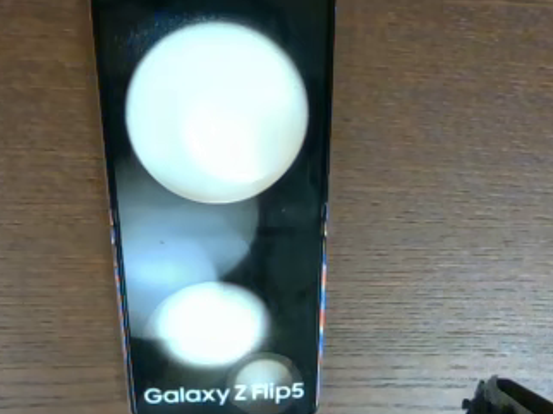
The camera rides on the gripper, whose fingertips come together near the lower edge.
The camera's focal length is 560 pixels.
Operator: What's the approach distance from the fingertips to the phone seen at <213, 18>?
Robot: ~10.0 centimeters
